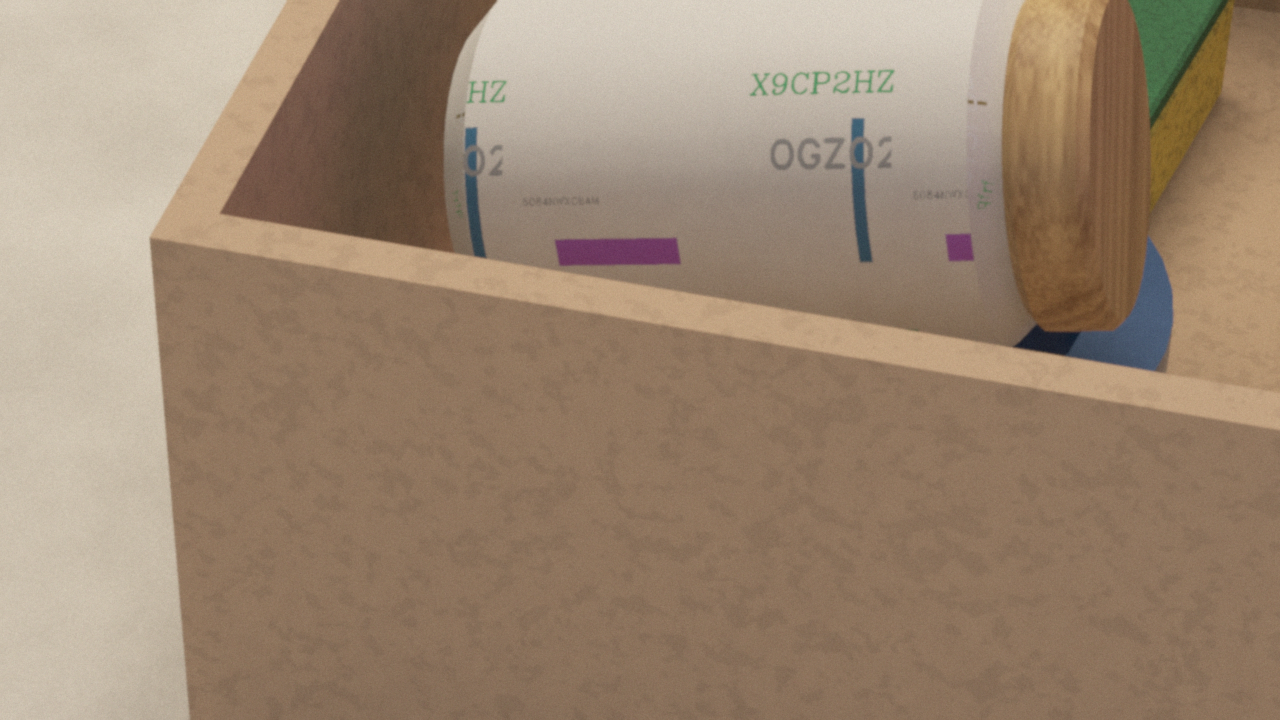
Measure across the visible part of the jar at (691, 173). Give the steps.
True span ~ 12.7 cm
Edge pixels: (444, 173), (1150, 173)
Span in the image = 1150 - 444 = 706 px
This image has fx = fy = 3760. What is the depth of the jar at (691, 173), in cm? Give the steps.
Distance = focal length * true span / span in the image = 3760 * 12.7 / 706 = 67.6 cm
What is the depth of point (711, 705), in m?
0.65
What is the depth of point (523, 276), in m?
0.60
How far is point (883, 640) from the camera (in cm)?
62.5
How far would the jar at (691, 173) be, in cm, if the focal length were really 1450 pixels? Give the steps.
Distance = focal length * true span / span in the image = 1450 * 12.7 / 706 = 26.1 cm
